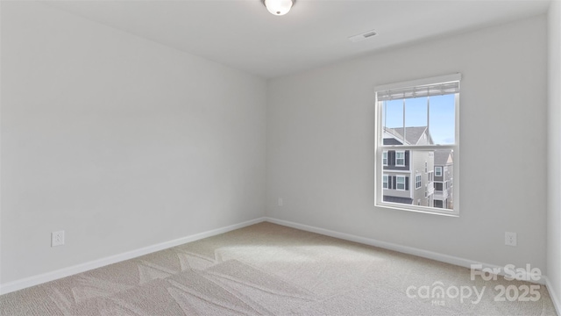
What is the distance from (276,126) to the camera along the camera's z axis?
15.3 feet

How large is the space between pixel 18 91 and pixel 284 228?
11.2ft

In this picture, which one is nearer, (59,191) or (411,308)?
(411,308)

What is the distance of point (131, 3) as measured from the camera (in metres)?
2.48

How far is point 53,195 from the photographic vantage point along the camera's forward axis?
2.55 meters

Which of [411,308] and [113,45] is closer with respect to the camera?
[411,308]

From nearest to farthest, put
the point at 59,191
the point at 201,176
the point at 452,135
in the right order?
1. the point at 59,191
2. the point at 452,135
3. the point at 201,176

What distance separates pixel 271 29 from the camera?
2.93 meters

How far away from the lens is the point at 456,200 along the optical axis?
9.84ft

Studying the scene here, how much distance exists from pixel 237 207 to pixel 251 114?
149 centimetres

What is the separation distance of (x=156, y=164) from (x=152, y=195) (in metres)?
0.36

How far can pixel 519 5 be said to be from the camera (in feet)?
7.91

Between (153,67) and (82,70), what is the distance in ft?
2.40

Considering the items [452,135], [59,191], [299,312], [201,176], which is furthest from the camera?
[201,176]

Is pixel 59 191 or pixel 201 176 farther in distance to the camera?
pixel 201 176

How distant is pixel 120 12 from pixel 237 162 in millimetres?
2361

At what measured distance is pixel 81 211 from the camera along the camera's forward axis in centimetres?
272

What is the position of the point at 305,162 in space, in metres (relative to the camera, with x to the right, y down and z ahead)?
(0.38, 0.07, 4.29)

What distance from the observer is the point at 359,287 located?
2.45 m

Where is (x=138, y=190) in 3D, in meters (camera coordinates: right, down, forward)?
(-1.59, 0.36, 3.15)

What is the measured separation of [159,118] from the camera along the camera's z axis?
333 cm

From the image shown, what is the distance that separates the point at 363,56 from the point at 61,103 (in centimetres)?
336

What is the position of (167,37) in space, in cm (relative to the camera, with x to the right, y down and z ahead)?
(-126, -134, 314)
